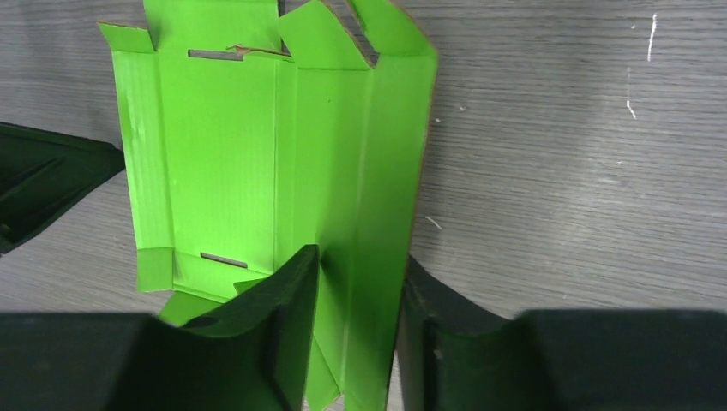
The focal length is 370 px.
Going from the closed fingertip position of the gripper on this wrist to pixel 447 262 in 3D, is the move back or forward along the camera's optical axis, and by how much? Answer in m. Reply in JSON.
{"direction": "forward", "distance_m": 0.043}

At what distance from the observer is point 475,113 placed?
0.549 feet

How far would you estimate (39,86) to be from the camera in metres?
0.243

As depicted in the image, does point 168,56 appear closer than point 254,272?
Yes

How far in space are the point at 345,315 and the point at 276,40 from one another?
0.131 m

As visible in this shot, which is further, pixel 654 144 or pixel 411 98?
pixel 654 144

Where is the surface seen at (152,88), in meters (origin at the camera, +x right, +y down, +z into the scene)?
(-0.113, -0.067, 0.201)

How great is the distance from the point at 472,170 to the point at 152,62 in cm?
17.7

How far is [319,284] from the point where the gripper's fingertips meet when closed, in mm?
20

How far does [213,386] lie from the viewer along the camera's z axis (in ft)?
0.177

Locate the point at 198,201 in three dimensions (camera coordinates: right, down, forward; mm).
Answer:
(-95, -5, 218)

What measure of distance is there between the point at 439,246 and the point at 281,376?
0.124 meters

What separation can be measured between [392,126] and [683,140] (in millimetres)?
127

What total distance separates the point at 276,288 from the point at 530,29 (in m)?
0.143

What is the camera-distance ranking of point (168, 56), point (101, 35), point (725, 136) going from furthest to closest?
point (101, 35) > point (168, 56) > point (725, 136)

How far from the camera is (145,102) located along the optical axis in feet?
0.664

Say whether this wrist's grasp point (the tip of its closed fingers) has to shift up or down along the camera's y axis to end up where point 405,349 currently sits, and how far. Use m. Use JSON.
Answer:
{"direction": "down", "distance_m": 0.022}

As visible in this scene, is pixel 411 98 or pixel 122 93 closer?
pixel 411 98

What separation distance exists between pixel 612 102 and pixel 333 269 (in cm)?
13.2

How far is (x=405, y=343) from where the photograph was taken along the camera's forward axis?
0.346 feet

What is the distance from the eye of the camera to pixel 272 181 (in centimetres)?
20.0

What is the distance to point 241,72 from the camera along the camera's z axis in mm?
187

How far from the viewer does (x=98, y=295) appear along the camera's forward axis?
28.9cm

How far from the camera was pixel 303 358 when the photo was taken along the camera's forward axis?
0.117 meters

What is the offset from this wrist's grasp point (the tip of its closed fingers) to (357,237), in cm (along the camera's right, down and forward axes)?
(0.3, -0.9, -2.3)

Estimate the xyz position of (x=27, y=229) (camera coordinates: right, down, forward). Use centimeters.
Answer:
(-16.7, 1.0, 18.5)

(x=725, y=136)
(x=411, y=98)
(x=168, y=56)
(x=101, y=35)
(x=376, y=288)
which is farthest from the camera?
(x=101, y=35)
